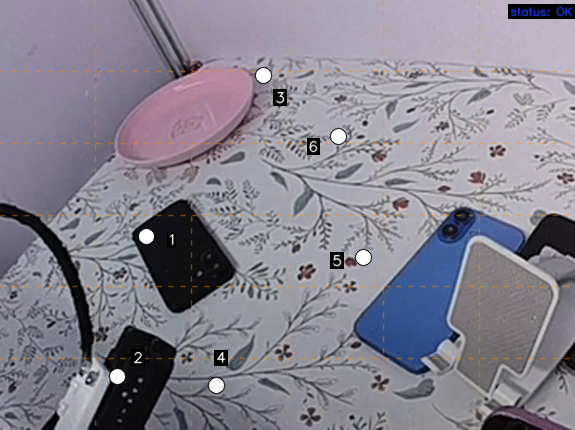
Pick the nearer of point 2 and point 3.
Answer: Point 2.
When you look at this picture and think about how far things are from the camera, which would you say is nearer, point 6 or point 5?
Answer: Point 5.
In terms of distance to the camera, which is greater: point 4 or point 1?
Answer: Point 1.
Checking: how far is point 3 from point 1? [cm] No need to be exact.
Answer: ~31 centimeters.
